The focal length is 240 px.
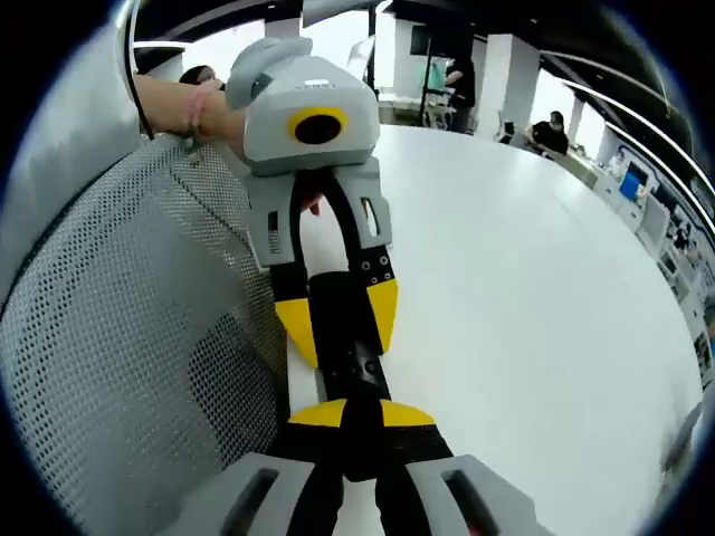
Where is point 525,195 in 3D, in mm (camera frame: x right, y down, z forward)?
(335, -179, 364)

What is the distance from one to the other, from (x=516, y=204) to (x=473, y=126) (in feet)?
10.575

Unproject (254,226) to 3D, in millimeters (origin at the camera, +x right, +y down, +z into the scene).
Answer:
(-66, -37, 136)

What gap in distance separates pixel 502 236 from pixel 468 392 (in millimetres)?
215

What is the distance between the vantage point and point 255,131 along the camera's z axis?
0.090 m

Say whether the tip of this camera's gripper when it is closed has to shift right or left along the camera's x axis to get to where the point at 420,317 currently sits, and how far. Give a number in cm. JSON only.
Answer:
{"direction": "right", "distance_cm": 3.8}

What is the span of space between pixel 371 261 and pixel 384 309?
0.032m

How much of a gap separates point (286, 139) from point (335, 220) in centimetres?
16.8

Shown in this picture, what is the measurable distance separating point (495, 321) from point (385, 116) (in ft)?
7.708

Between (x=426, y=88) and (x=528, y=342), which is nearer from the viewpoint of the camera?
(x=528, y=342)

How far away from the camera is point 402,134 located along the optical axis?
22.61 inches

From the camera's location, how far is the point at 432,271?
21.7 centimetres

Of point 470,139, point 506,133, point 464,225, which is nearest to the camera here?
point 464,225

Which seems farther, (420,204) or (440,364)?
(420,204)

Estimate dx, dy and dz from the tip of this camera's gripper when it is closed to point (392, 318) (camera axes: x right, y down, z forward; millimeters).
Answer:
(11, -33, 26)

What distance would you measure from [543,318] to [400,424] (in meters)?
0.197

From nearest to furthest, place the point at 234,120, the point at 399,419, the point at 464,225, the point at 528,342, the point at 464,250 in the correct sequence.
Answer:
the point at 399,419
the point at 234,120
the point at 528,342
the point at 464,250
the point at 464,225

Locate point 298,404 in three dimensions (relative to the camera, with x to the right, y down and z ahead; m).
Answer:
(-0.039, 0.079, 0.137)

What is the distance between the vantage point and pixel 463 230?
0.264m

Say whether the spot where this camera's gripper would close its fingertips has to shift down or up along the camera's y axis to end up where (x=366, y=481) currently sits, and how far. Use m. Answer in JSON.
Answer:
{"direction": "down", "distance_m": 0.063}

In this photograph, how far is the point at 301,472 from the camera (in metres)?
0.048

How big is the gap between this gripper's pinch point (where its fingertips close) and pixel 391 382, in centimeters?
2.7

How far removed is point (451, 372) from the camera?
6.04 inches

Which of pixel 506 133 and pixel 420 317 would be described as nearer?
pixel 420 317

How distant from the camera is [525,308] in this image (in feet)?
0.621

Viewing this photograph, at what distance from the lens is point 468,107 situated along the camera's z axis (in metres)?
1.532

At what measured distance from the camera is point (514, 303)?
194 mm
